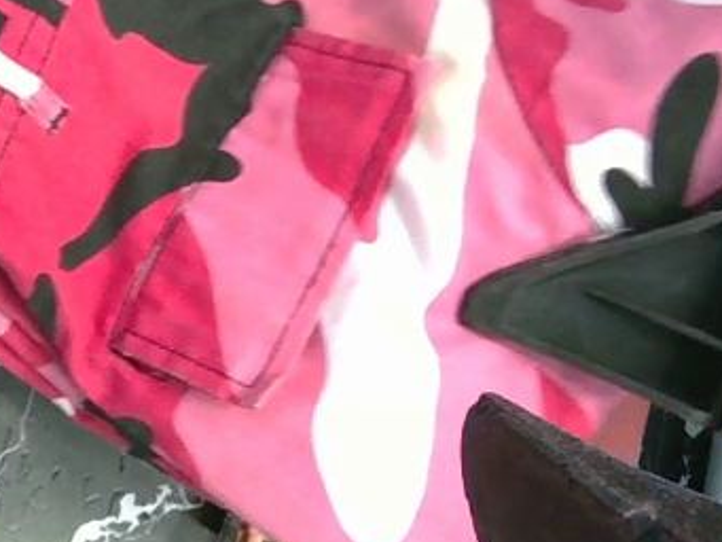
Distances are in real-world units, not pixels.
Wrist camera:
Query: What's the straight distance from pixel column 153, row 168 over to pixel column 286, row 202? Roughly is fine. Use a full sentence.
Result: The distance separating pixel column 153, row 168 and pixel column 286, row 202 is roughly 45 mm.
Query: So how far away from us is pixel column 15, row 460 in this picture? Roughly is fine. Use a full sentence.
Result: The camera's distance to pixel column 15, row 460 comes out to 309 mm.
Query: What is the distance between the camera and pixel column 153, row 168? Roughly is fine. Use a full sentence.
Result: The camera is separated from pixel column 153, row 168 by 293 mm.
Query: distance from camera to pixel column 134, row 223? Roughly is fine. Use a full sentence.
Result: The distance between the lens and pixel column 134, row 223 is 286 mm.
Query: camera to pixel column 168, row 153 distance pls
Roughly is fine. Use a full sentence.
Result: The depth of pixel column 168, row 153 is 296 mm.
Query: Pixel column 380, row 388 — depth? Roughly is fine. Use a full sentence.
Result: Relative to the camera, pixel column 380, row 388 sits at a depth of 283 mm.
